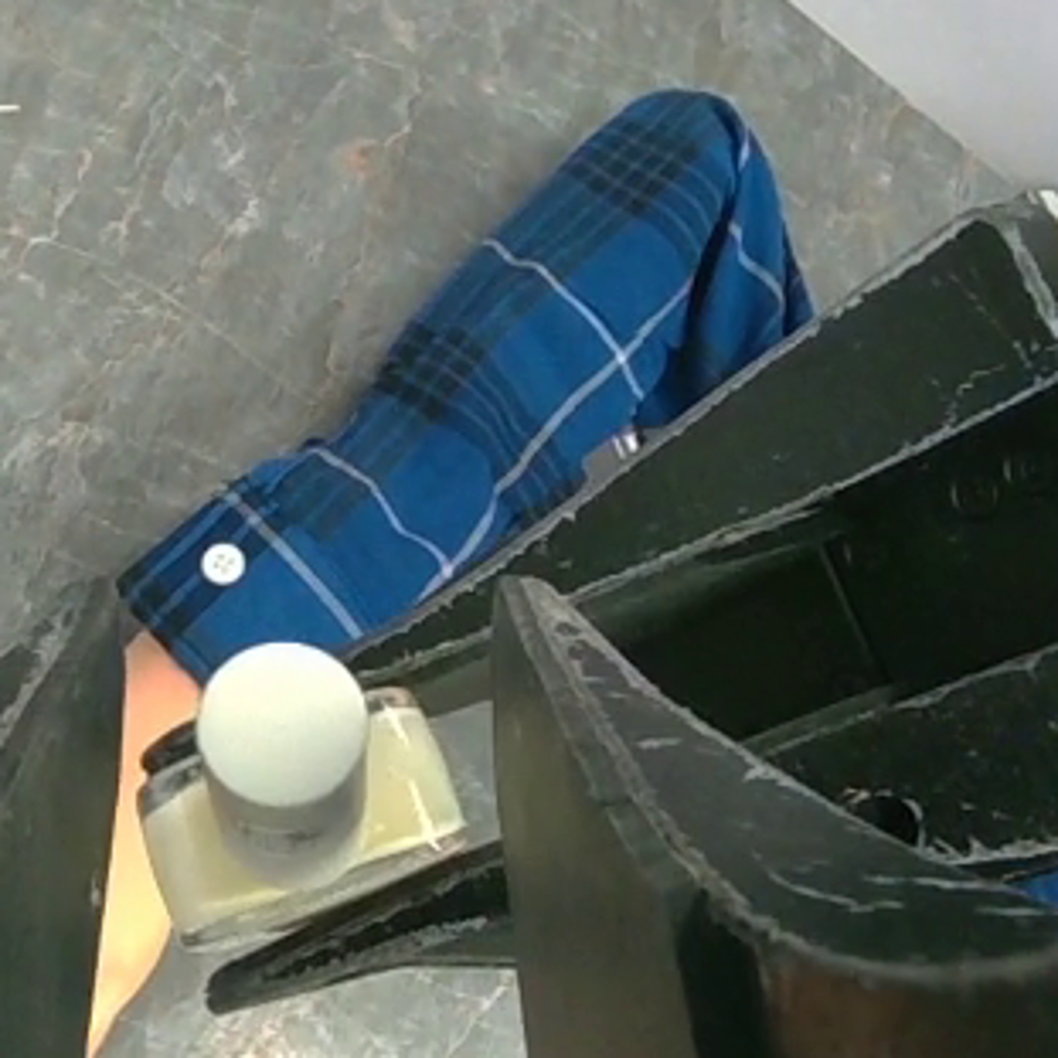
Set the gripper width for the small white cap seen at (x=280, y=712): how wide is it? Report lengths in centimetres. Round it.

Approximately 2 centimetres.

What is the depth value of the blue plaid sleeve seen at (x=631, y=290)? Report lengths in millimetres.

Approximately 540 millimetres.

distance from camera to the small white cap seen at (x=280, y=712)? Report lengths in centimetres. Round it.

Approximately 16 centimetres.

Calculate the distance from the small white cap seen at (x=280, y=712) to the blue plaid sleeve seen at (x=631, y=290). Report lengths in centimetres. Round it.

Approximately 40 centimetres.

